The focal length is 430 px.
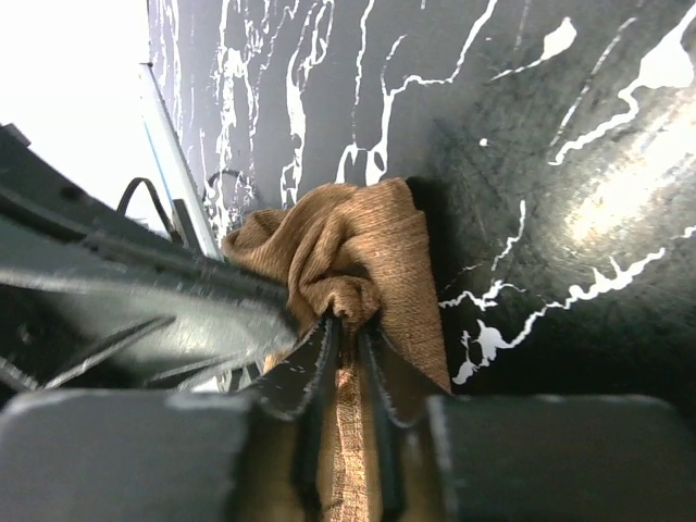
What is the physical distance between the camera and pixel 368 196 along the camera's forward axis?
118 millimetres

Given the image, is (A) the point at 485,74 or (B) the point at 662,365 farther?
(A) the point at 485,74

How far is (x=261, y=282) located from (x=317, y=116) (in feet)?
0.256

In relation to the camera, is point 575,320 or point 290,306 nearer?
point 575,320

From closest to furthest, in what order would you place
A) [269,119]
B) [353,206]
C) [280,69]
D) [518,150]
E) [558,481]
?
1. [558,481]
2. [518,150]
3. [353,206]
4. [280,69]
5. [269,119]

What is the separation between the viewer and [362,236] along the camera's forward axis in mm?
119

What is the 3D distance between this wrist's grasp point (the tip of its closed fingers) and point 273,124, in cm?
11.1

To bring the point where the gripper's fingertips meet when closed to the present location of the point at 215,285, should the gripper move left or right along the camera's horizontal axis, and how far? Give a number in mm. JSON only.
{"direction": "left", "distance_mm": 37}

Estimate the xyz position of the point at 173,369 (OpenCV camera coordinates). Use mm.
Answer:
(-54, 31, 129)

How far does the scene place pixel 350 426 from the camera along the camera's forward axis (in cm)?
13.2

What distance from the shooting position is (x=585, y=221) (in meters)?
0.085

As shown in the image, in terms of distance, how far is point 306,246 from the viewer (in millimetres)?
128

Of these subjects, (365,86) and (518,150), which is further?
(365,86)

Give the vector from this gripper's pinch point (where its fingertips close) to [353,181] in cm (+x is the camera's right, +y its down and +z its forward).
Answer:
(0.2, -5.0, 0.5)

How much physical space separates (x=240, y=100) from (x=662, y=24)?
212 millimetres

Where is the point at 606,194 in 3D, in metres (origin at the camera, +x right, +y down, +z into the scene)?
(0.048, -0.014, 0.080)

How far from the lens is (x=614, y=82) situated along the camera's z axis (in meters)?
0.075

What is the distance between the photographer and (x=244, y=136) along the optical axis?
245 mm

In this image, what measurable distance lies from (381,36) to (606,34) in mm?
69

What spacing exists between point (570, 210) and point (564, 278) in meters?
0.015

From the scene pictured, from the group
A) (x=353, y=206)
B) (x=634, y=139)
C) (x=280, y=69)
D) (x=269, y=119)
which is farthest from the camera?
(x=269, y=119)

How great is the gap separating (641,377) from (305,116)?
0.485 ft

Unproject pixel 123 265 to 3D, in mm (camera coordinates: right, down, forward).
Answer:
(-67, 0, 124)

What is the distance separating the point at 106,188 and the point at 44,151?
0.335ft

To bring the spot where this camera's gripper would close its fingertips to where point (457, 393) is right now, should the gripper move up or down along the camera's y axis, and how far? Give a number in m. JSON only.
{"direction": "down", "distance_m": 0.019}

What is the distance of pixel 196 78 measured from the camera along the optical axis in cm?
30.7

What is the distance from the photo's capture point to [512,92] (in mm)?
93
